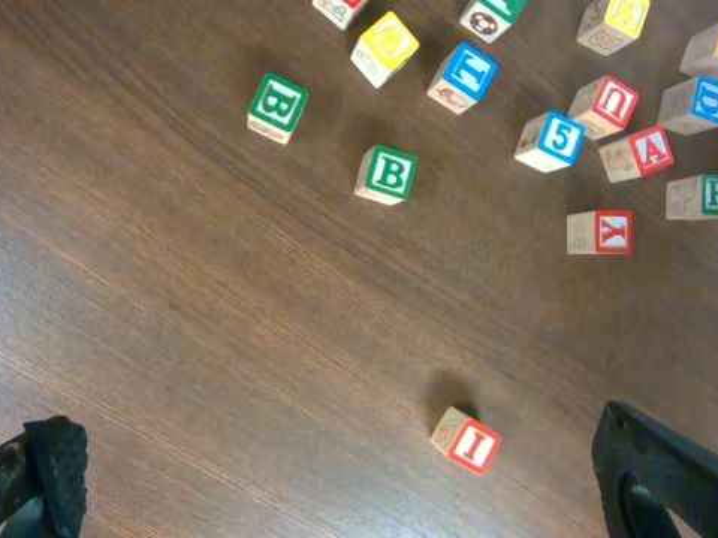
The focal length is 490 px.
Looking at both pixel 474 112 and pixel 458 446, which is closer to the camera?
pixel 458 446

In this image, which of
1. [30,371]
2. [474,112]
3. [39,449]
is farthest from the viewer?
[474,112]

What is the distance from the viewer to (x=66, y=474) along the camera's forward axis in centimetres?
8.5

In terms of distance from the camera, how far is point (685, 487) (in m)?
0.072

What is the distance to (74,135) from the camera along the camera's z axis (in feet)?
1.000

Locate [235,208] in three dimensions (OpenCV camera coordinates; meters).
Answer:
(-0.085, -0.042, 0.328)

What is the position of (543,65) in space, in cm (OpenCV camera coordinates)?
(14.1, -15.6, 38.0)

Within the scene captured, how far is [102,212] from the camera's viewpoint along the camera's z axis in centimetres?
30.9

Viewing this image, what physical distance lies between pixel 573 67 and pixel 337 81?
18.7cm

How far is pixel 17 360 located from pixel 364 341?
230 mm

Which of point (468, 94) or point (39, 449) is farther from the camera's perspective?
point (468, 94)

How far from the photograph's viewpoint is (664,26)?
40.4 centimetres

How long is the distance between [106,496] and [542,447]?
0.315 m

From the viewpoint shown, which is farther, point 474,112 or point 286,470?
point 474,112

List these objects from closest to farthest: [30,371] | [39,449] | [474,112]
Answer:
1. [39,449]
2. [30,371]
3. [474,112]

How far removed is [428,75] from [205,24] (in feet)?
0.530

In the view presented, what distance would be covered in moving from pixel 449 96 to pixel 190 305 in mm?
231

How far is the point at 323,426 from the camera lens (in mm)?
342

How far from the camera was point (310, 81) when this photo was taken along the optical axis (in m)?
0.340

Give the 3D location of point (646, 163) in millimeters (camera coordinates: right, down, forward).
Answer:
(208, -76, 364)

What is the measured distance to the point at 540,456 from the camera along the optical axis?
0.380 metres

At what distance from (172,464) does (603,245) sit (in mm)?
336

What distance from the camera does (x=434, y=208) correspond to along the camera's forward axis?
0.361 metres
